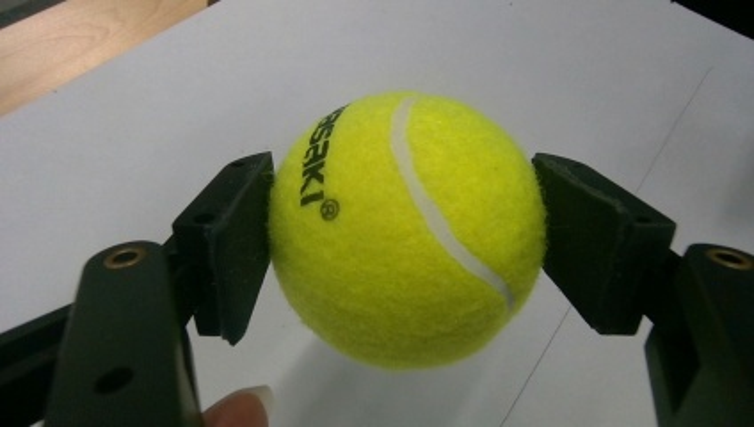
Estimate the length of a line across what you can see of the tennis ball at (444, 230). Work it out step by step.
Actual size ≈ 5.6 cm
Endpoints: (271, 230), (543, 230)
Apparent size = 543 − 271 = 272 px
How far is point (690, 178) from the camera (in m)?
0.245
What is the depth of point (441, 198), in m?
0.063
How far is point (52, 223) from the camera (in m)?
0.187
